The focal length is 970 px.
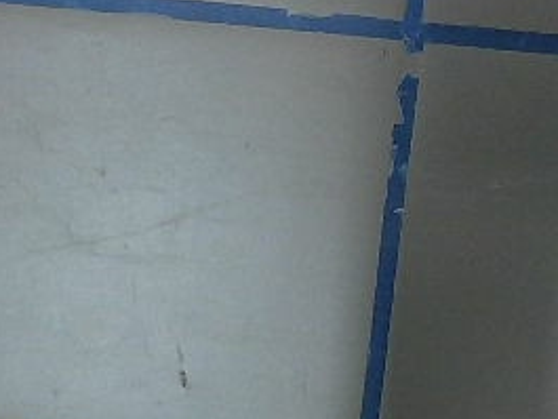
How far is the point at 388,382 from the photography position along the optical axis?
522 millimetres

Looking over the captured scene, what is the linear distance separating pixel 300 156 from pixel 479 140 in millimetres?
92

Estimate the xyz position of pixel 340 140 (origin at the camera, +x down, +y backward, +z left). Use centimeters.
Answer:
(-3.6, -49.9, -3.1)

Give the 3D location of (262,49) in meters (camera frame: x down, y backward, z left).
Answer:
(-0.080, -0.492, 0.008)

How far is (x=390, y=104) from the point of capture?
0.49m

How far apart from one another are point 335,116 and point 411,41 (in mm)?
53

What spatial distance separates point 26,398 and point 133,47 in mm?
199

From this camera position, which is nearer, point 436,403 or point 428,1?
point 428,1

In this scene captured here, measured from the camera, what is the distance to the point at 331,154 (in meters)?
0.50

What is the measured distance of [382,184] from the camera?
50.3cm

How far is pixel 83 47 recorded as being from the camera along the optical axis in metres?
0.49

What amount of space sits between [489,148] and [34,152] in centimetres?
23.4

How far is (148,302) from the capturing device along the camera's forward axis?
1.701ft

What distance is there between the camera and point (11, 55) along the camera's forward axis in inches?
19.58

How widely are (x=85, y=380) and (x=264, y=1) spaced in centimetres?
22.3

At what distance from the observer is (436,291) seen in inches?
20.16

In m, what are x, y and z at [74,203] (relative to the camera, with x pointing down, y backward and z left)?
(-0.003, -0.510, 0.106)

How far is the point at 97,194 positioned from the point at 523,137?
0.725 ft

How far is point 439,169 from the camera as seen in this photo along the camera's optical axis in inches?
19.69
